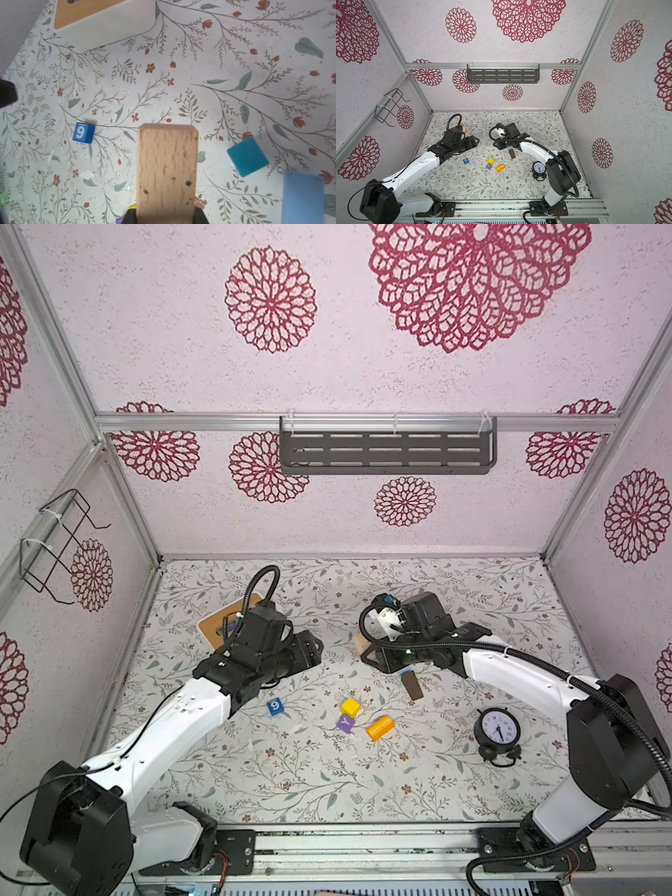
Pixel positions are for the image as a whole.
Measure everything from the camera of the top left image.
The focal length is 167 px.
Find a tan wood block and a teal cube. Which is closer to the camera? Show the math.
Tan wood block: pixel (167, 182), depth ≈ 7.9 cm
Teal cube: pixel (247, 155), depth ≈ 17.0 cm
Depths: 7.9 < 17.0
Closer to the camera: tan wood block
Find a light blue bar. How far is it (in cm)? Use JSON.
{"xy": [302, 209], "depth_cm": 15.8}
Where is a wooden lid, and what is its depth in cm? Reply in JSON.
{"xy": [97, 6], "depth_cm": 26.2}
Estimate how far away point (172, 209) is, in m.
0.08
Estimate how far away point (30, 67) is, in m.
0.41
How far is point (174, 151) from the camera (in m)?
0.08
